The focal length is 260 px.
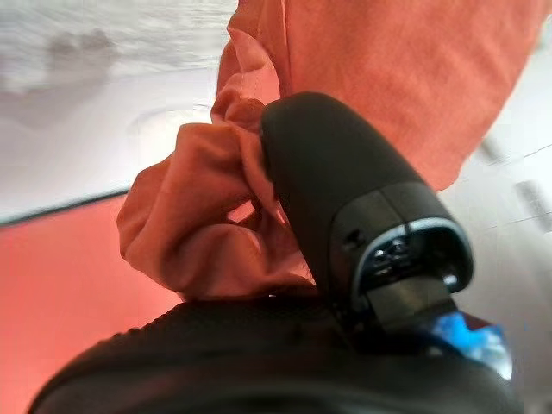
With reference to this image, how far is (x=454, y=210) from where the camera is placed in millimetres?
1100

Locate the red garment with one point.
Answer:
[362, 78]
